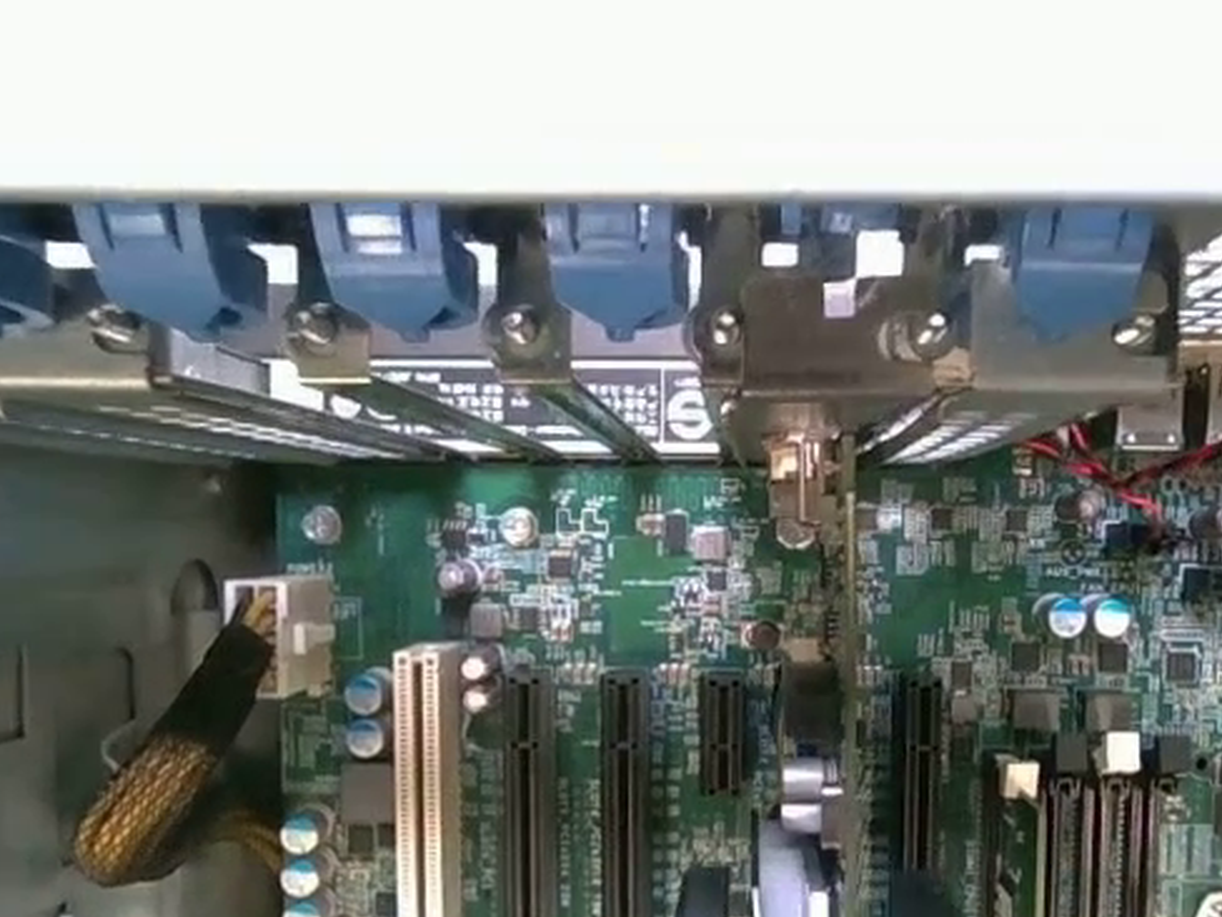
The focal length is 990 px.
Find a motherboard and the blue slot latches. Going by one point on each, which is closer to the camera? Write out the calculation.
Motherboard: pixel (594, 612), depth ≈ 21.0 cm
Blue slot latches: pixel (604, 246), depth ≈ 8.4 cm
Compare the depths: 8.4 < 21.0
Answer: blue slot latches
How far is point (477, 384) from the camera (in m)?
0.113
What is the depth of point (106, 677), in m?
0.166
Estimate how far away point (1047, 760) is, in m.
0.200
